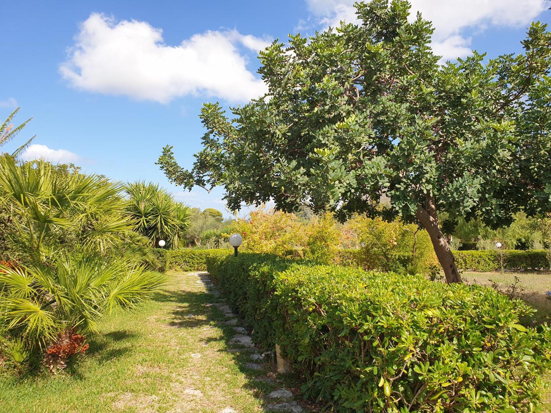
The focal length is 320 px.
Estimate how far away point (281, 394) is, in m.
3.635
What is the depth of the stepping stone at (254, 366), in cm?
455.5
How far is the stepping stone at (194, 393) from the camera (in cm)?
380.5
